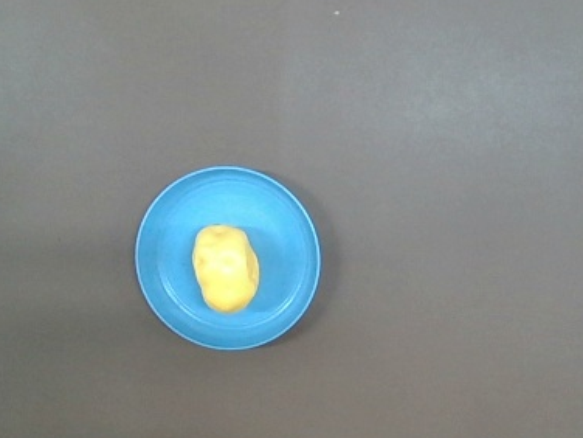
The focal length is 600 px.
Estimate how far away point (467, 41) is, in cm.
62.7
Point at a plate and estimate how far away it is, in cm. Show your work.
Location: (238, 196)
Edges: (135, 257), (320, 257)
Size in the image = 320 - 135 = 185 px
Real size ≈ 19.9 cm
Depth = focal length × real size / size in the image = 600 × 19.9 / 185 = 64.5 cm
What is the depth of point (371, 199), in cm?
65.2
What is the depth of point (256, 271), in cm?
63.2
